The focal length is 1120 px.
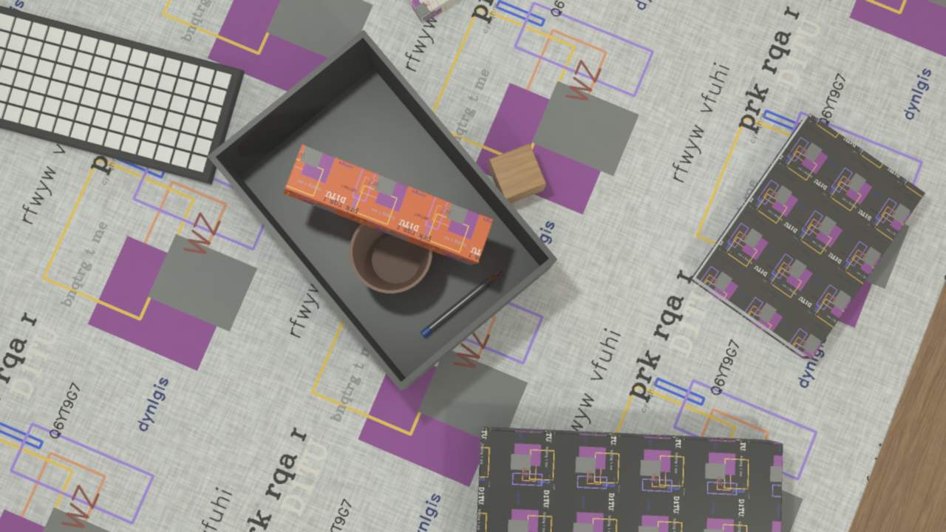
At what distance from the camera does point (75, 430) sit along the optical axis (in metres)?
1.199

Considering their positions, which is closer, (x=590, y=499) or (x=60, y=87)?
(x=590, y=499)

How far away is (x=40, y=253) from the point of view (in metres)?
1.216

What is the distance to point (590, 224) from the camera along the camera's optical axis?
1.219 metres

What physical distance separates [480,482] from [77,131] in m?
0.574

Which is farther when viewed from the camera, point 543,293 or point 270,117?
point 543,293

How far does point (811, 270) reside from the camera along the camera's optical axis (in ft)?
3.879

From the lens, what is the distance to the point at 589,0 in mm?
1240

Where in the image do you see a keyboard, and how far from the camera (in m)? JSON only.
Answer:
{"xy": [114, 95], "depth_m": 1.216}

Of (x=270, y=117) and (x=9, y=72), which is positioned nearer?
(x=270, y=117)

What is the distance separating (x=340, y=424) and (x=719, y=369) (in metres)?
0.413

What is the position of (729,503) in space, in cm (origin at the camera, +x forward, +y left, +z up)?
(113.8, -26.1, -24.2)

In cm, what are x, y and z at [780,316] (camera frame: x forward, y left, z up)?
(117.8, -32.4, -5.3)

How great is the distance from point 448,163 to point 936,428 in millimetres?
1345

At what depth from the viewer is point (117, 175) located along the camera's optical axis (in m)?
1.223

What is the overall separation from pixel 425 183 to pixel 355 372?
21.8 centimetres

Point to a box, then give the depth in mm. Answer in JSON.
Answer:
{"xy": [388, 205], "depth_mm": 1084}

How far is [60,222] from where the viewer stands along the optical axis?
3.998ft

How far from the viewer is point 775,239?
118.5 centimetres
